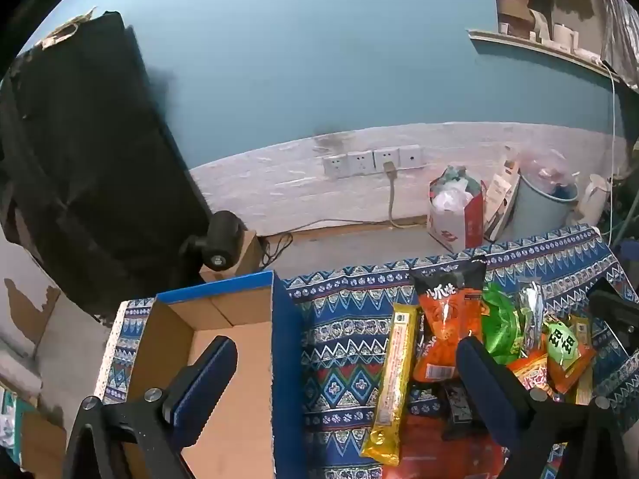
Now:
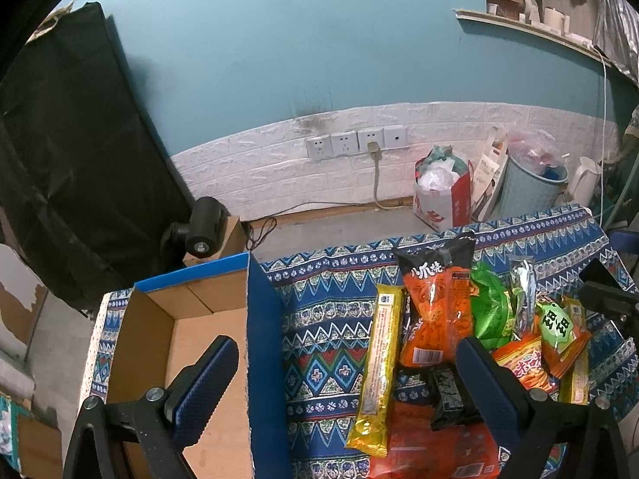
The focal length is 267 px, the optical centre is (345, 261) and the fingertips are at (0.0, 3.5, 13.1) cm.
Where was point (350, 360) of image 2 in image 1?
[367, 375]
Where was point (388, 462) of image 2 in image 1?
[399, 471]
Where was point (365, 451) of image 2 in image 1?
[379, 460]
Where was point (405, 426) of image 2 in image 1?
[417, 437]
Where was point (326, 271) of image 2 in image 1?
[344, 290]
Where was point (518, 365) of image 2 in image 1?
[525, 381]
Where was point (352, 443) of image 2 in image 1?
[366, 452]
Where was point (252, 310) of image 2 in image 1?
[275, 326]
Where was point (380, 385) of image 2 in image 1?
[395, 398]
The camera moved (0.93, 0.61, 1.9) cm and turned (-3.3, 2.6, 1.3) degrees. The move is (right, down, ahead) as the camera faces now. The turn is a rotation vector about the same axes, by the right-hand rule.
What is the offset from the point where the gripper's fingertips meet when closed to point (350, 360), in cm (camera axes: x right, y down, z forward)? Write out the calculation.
In image 1: (367, 375)
Lens distortion: small
Corrected for the turn = (367, 375) rotated by (3.3, -2.6, -1.3) degrees = (357, 357)
Disparity in x = 357 − 350 = 7 px, too small to triangulate
Depth by eye ≈ 30.9 cm
Right of the camera ≈ 0.7 cm
Down from the camera ≈ 12.2 cm
Offset = (right, down, depth) − fingertips = (0.7, 12.2, 30.9) − (0.0, 3.5, 13.1) = (0.7, 8.7, 17.8) cm
Between the fingers? no
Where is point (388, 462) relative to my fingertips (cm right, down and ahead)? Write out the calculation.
In image 1: (399, 471)
Lens distortion: too large to triangulate
Depth by eye ≈ 21.4 cm
Right of the camera ≈ 4.4 cm
Down from the camera ≈ 20.7 cm
Offset = (right, down, depth) − fingertips = (4.4, 20.7, 21.4) − (0.0, 3.5, 13.1) = (4.4, 17.2, 8.3) cm
Between the fingers? no
